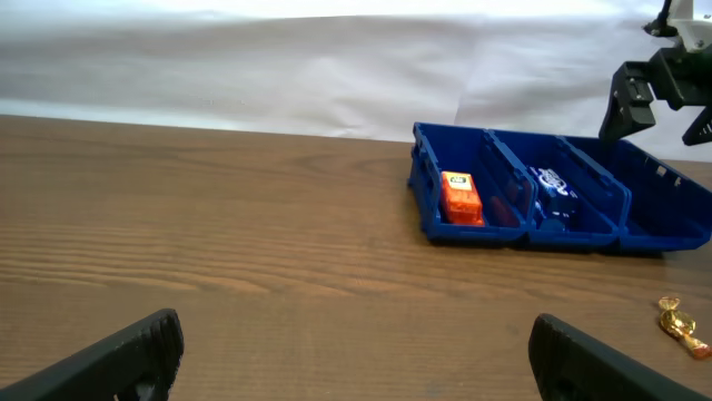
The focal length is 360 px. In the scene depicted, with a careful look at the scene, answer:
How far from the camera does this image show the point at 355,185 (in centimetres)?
49.2

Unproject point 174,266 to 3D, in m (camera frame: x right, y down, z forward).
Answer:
(-0.162, 0.061, 0.335)

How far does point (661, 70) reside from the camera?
0.33 m

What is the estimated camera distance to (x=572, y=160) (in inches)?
17.44

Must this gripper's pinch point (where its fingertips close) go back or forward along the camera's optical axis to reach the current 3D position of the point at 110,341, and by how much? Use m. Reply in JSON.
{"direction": "back", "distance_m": 0.019}

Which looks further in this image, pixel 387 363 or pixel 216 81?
pixel 216 81

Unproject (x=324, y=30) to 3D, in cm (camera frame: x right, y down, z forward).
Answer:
(-3.5, -25.3, 53.2)

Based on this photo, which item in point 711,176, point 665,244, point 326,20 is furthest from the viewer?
point 711,176

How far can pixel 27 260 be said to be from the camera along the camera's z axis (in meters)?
0.33

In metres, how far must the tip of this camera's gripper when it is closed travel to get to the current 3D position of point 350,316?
0.22

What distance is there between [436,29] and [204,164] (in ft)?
1.27

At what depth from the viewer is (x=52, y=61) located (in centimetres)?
55.5

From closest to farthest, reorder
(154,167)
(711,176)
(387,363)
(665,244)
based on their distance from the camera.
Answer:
(387,363)
(665,244)
(154,167)
(711,176)

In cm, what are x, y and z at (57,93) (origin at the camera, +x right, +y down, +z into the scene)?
(-47.4, -17.7, 58.2)

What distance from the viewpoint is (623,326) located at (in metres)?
0.32

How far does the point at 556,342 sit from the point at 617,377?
0.02 meters

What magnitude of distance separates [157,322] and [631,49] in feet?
2.31

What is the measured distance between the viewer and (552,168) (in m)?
0.48

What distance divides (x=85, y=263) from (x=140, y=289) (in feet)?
0.23

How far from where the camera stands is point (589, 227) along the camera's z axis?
15.89 inches

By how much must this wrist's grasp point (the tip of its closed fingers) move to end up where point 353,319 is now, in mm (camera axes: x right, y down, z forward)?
(4, 63, 207)

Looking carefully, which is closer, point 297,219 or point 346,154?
point 297,219

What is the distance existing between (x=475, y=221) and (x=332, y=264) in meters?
0.17

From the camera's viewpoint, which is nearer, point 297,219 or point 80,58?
point 297,219

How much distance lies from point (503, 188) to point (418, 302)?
0.17m

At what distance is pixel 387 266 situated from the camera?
1.185 ft

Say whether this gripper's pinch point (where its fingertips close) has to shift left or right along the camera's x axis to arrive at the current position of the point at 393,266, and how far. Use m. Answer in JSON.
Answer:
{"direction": "right", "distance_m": 0.045}
